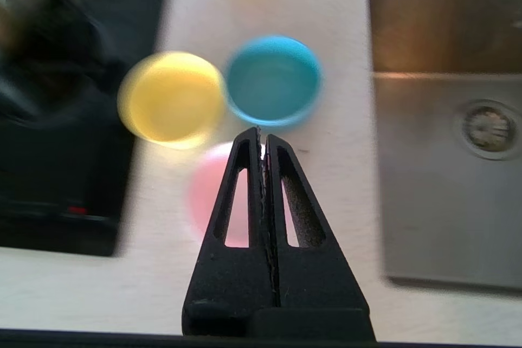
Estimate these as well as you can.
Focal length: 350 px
1. If the image were rotated by four quarter turns, would the drain strainer sit on the left or right? Return JSON.
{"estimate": "right"}
2. Which way, left or right, should the drain strainer be pushed, as seen from the camera, to bring it to the middle of the picture? Return JSON.
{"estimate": "left"}
3. A puck slides from the yellow bowl at (171, 103) horizontally toward the right border of the image. Will it go over the image's central vertical line? Return JSON.
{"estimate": "yes"}
